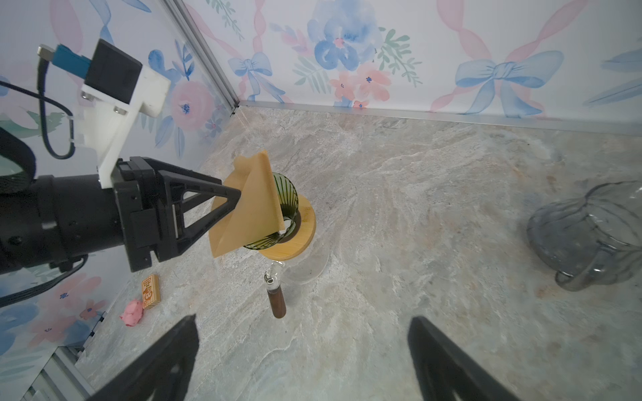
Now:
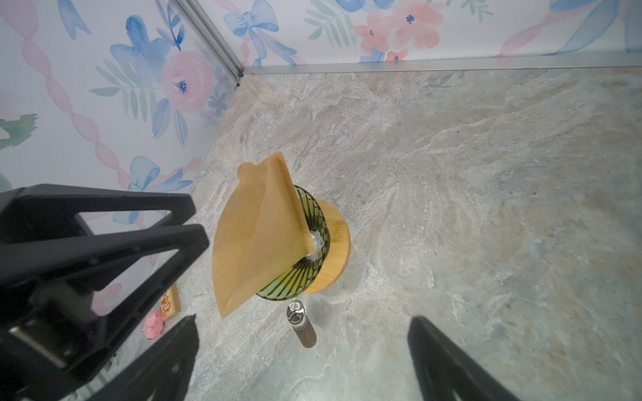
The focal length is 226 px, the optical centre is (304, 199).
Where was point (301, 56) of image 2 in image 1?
[288, 97]
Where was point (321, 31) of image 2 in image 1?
[305, 80]
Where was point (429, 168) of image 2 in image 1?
[380, 184]
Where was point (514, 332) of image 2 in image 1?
[434, 301]
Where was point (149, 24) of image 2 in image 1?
[167, 57]
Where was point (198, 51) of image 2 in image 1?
[203, 82]
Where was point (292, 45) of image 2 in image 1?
[282, 88]
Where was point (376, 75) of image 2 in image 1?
[344, 116]
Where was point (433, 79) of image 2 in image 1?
[385, 122]
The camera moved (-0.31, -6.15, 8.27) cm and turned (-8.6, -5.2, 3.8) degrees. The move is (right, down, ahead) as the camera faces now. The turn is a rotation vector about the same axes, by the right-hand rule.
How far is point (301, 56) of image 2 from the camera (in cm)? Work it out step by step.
Same point in image 1: (288, 97)
Lens distortion: small, but non-square pixels can throw off triangulation
Depth ≈ 53.0 cm
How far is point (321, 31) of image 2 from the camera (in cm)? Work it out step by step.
Same point in image 1: (305, 80)
Lens distortion: small, but non-square pixels can throw off triangulation
Depth ≈ 45.3 cm
